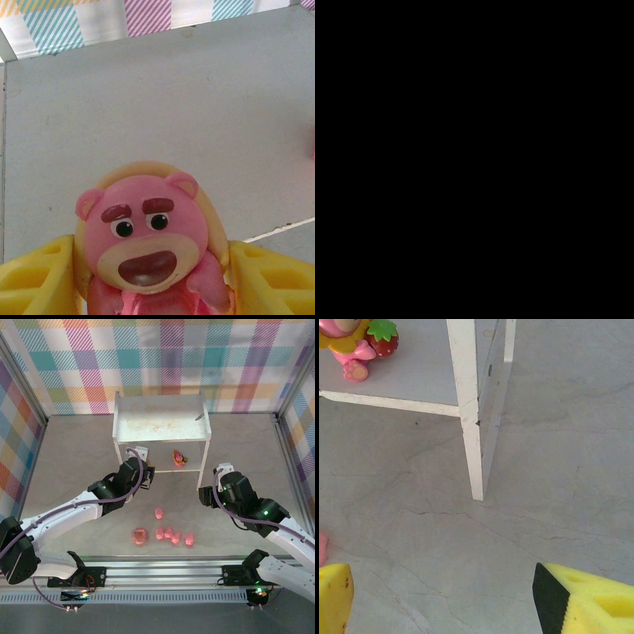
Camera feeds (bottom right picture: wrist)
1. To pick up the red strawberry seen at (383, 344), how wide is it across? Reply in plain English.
It's about 1.8cm across.
